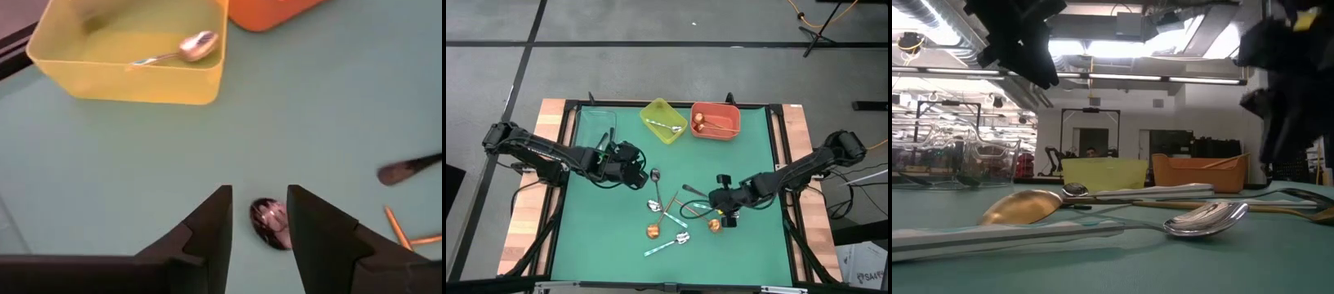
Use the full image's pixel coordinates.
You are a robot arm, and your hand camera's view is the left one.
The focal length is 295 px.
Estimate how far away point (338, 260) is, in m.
0.065
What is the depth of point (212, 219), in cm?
7.5
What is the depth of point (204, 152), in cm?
30.1
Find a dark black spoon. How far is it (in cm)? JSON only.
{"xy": [270, 224], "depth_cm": 25.2}
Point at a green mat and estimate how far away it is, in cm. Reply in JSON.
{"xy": [348, 97], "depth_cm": 33.8}
